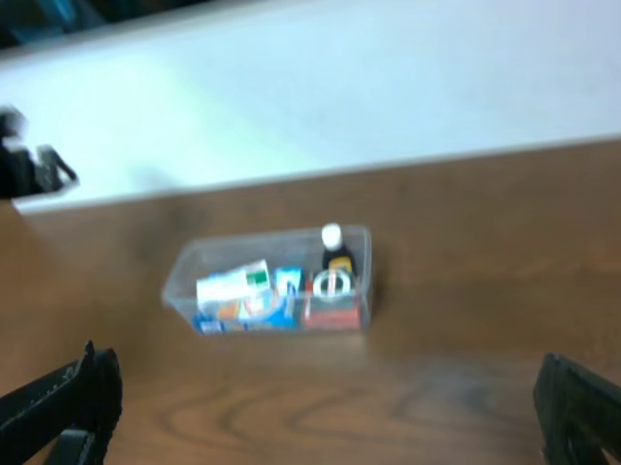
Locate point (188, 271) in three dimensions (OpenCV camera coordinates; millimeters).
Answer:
(-204, 66, 712)

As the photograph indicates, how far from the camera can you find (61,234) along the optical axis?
1071 mm

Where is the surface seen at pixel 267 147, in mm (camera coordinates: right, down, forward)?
(-96, -190, 947)

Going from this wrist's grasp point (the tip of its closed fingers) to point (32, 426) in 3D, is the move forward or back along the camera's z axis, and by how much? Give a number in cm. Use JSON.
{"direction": "back", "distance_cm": 2.5}

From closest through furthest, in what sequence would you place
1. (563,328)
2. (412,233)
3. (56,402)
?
(56,402) < (563,328) < (412,233)

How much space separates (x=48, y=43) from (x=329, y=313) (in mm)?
846

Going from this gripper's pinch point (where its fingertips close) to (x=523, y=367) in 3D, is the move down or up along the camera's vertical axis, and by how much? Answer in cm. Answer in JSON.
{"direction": "down", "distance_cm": 13.9}

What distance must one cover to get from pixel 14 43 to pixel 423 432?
110.8 cm

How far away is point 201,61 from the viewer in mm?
836

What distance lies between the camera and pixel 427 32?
2.429 ft

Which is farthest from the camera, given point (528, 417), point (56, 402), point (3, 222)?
point (3, 222)

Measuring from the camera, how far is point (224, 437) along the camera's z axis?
56.4cm

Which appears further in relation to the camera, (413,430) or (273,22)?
(273,22)

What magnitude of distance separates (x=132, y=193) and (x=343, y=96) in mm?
609

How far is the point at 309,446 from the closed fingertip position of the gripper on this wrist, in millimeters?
490

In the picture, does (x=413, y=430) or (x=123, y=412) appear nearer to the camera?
(x=413, y=430)

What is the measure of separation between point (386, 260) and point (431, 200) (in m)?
0.173

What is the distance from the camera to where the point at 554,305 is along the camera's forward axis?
57.8 cm

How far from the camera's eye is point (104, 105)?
3.063ft

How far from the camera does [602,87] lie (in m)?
0.757

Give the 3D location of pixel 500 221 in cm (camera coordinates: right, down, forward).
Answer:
(33.4, -1.9, 72.5)

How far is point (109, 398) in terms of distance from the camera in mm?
93

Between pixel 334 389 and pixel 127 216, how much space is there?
2.389 ft

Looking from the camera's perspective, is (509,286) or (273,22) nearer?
(509,286)

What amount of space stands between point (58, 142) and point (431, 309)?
36.94 inches

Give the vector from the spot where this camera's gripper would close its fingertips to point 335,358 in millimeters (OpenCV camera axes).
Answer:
(33, 148, 513)

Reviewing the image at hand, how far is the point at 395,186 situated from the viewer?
0.873 metres
